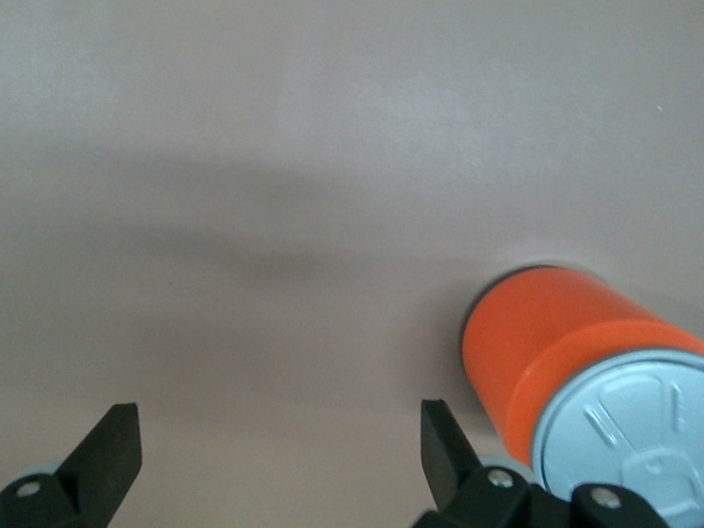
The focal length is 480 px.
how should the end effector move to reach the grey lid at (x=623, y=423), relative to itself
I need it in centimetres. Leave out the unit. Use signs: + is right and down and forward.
[23.5, 9.6, 16.3]
